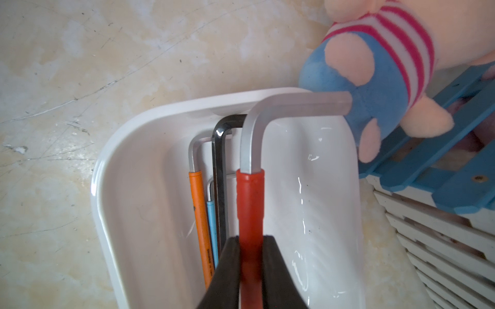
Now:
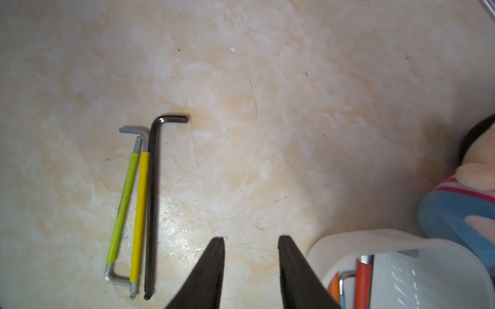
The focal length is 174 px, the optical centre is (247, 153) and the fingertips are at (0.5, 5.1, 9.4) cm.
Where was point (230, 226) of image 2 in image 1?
[28, 130]
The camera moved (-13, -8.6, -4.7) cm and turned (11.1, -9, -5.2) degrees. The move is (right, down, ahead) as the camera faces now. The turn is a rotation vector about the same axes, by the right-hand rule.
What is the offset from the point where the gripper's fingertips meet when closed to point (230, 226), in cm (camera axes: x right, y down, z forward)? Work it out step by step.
In image 1: (28, 130)
Lens distortion: small
With the camera's turn undone = (28, 130) rotated by (-11.1, 9, 5.2) degrees = (91, 149)
Disparity in x = 91 − 230 = -139 px
Pixels from centre = 91 − 247 = -156 px
Depth = (focal length × move right − pixels from centre × move ahead) / disparity = (174 × (-13) − (-156) × (-4.7)) / (-139) = (-2262 − 733.2) / (-139) = -2995.2 / (-139) = 21.5 cm
Right of the camera ≈ -2.1 cm
Down from the camera ≈ 8.5 cm
Offset = (right, down, depth) − fingertips = (-2.1, 8.5, 21.5) − (0.5, 5.1, 9.4) = (-2.6, 3.4, 12.1) cm
Would the fingertips close on that exact spot? no
